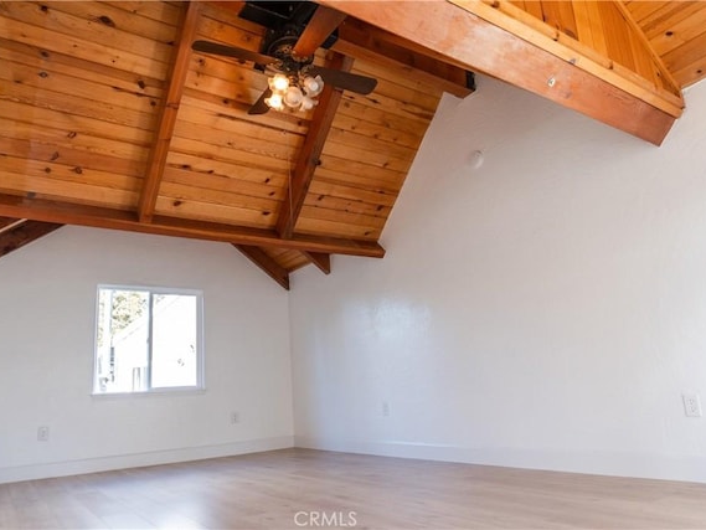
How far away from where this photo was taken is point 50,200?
3.55 metres

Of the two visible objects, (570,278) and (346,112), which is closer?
(570,278)

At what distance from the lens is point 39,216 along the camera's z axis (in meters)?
3.44

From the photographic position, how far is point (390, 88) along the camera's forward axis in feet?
13.3

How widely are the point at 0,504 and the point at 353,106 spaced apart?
12.4 ft

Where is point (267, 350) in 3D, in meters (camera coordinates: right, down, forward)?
(-1.02, 1.02, 5.87)

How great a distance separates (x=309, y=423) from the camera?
560cm

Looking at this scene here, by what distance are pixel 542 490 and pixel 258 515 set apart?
61.1 inches

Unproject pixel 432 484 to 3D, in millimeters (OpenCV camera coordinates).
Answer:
(501, 1389, 3132)

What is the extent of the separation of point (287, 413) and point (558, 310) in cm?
358

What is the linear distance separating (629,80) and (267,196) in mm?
2876

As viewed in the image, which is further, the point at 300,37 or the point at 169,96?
the point at 169,96

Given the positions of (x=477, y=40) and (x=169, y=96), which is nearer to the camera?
(x=477, y=40)

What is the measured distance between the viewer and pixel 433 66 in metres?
3.87

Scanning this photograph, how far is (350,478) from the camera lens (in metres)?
3.51

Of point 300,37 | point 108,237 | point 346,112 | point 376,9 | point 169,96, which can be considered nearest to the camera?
point 376,9

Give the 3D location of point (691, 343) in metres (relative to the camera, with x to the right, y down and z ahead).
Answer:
(1.86, 0.43, 2.74)

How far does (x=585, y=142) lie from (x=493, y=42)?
162 cm

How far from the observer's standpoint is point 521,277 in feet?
11.9

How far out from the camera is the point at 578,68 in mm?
2295

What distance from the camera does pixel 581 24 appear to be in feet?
7.62

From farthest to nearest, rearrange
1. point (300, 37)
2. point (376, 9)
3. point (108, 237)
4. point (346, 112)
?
point (108, 237)
point (346, 112)
point (300, 37)
point (376, 9)

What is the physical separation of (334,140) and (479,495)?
9.34 feet
